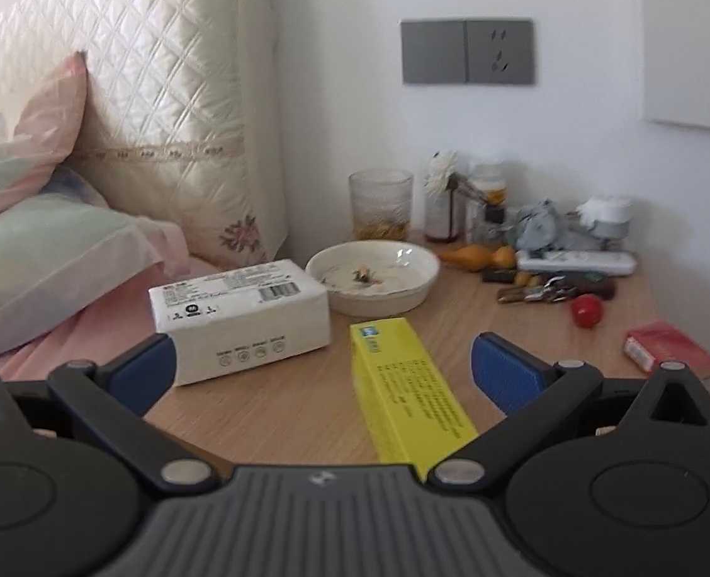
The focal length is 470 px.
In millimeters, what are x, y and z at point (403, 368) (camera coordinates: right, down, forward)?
(30, 49, 285)

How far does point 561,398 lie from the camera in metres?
0.08

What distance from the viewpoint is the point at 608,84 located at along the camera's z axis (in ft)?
1.58

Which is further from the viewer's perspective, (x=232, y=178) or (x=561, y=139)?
(x=232, y=178)

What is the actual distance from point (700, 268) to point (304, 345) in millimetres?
550

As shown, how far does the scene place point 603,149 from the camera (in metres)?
0.52

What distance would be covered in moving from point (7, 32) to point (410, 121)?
86.3cm

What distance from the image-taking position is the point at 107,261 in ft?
1.45

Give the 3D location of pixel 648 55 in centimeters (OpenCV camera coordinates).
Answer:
(36.0, -26.1, 42.8)

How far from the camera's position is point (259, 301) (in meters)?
0.36

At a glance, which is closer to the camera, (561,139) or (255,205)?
(561,139)

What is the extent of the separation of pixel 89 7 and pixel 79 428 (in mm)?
770

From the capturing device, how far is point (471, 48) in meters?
0.53

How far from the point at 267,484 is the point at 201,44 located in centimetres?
60.5

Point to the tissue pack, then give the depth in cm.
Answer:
(242, 321), 34.8 cm

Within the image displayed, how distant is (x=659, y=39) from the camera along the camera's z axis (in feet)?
1.35

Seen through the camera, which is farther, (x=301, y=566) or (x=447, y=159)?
(x=447, y=159)

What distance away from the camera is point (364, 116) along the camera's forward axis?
622mm
